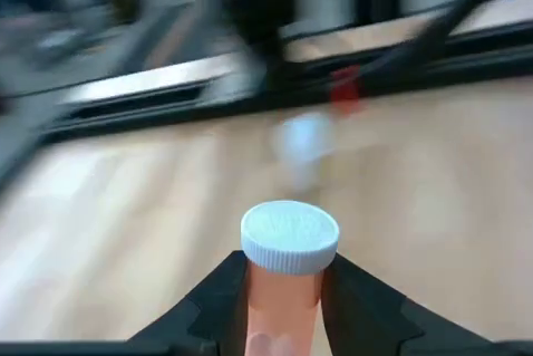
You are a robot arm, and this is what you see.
The white cap sits 9.3 cm from the camera.
The real width of the white cap is roughly 2.5 cm.
distance from the small pink medicine bottle at column 282, row 318 to the white cap at column 290, row 236 is roughly 2.5 cm
